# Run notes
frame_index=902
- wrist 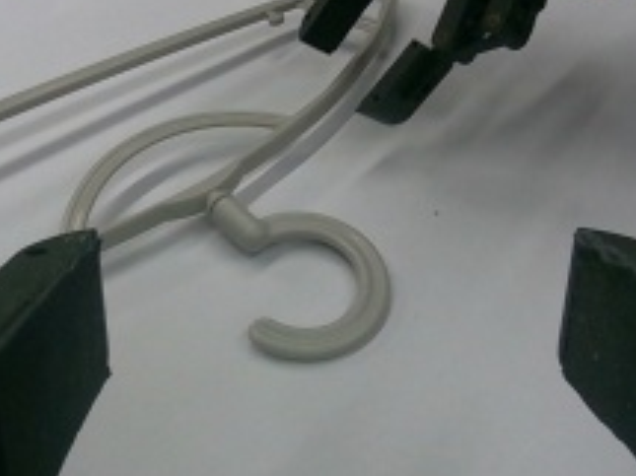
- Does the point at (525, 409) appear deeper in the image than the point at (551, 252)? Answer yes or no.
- no
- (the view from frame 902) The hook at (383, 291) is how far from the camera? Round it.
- 10 inches
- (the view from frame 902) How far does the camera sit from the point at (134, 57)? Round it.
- 13 inches
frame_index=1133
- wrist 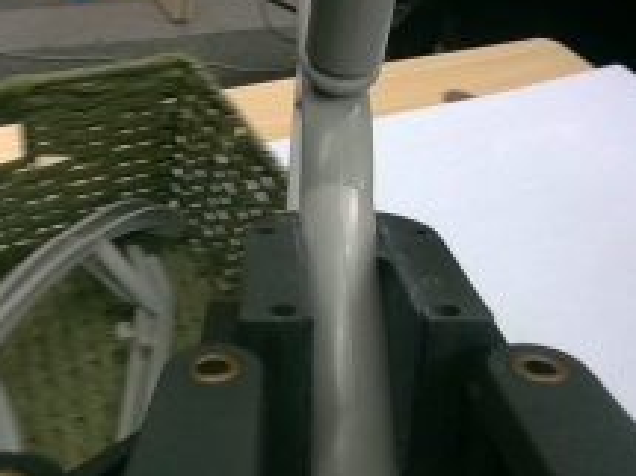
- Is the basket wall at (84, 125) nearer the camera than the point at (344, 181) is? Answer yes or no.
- no
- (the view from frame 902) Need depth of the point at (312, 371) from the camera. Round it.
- 9 inches
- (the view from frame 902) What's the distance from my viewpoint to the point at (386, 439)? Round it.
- 8 inches
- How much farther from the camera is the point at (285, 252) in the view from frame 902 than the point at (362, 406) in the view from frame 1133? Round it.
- 7 inches
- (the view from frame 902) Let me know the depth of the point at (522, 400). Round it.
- 9 inches
